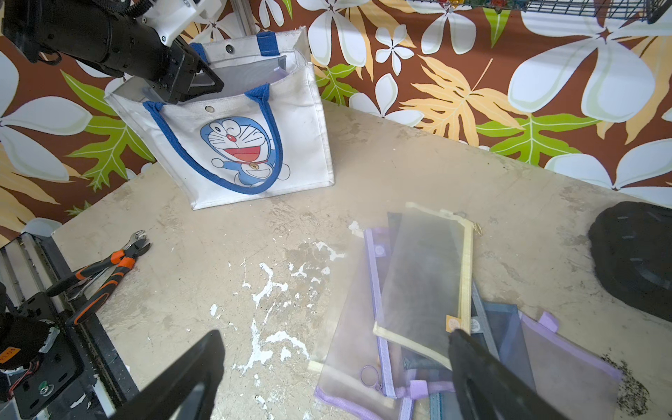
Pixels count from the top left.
Operator: Tell me if the canvas bag at (x=302, y=145) is on the left or right side of the fingertips as seen in the image.
[A] right [B] left
Robot: B
Operator: Is the purple-edged pouch right or left of the gripper's fingertips from this viewpoint?
[A] left [B] right
Robot: B
Operator: Which direction in the image, down or up, should the purple-edged pouch be moved toward the canvas bag at (x=302, y=145)?
[A] down [B] up
Robot: B
